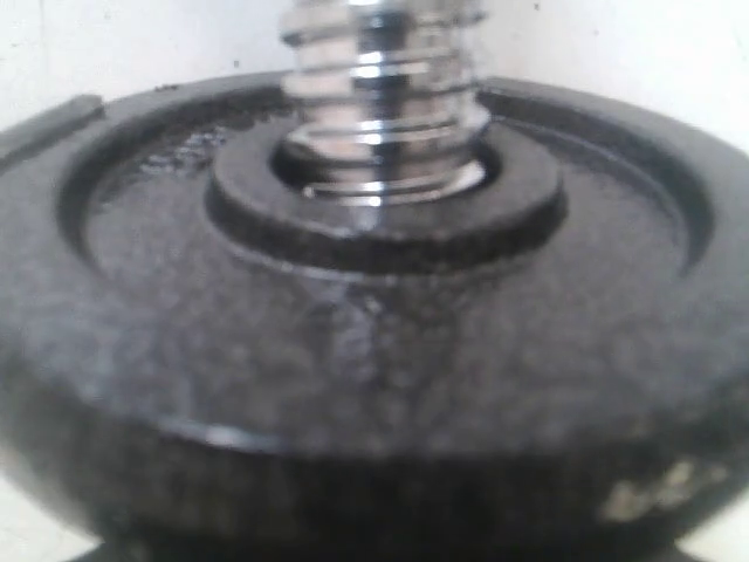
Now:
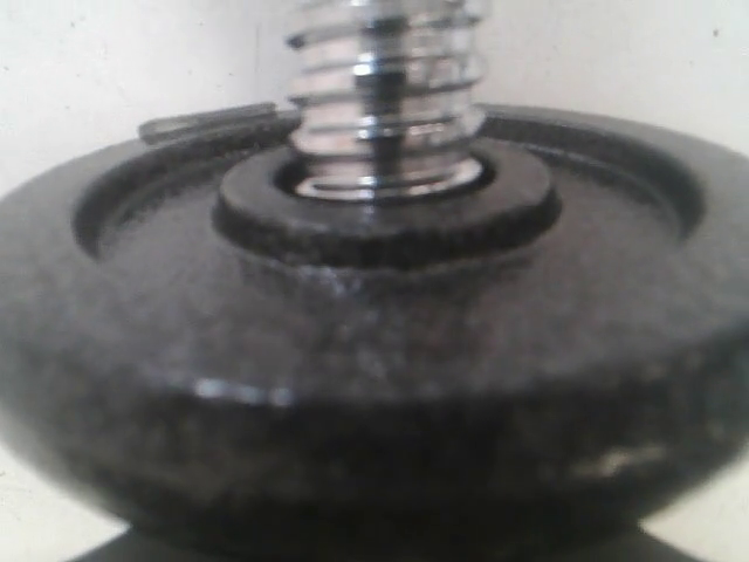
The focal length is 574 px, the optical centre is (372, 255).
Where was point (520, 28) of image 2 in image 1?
out of view
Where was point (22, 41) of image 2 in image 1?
out of view
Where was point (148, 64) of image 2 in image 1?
out of view
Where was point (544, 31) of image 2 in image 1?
out of view
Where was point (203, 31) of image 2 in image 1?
out of view
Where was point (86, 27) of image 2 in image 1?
out of view
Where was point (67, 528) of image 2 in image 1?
out of view
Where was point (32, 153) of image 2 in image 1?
out of view
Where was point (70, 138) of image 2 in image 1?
out of view
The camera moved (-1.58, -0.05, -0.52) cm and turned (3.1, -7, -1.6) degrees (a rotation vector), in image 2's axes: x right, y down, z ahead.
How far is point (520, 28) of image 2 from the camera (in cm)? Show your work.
In image 1: out of view, so can't triangulate
Estimated depth ≈ 11.3 cm
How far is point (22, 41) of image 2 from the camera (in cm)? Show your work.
In image 1: out of view, so can't triangulate
Estimated depth ≈ 11.5 cm
